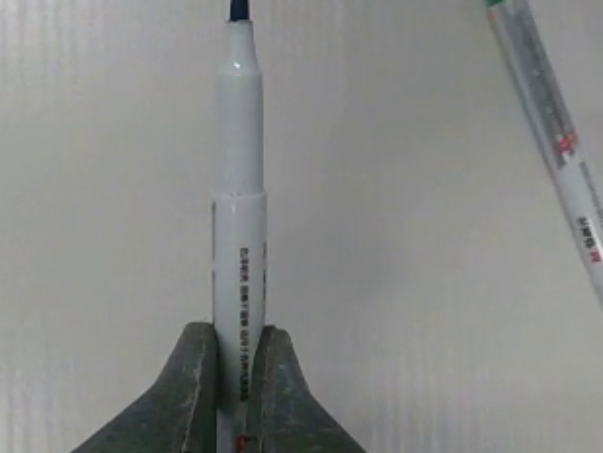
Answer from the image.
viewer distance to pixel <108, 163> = 22.1 centimetres.
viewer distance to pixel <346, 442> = 8.9 centimetres.
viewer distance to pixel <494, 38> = 23.4 centimetres.
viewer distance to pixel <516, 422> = 24.3 centimetres.
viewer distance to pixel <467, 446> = 24.2 centimetres.
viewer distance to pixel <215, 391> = 10.6 centimetres.
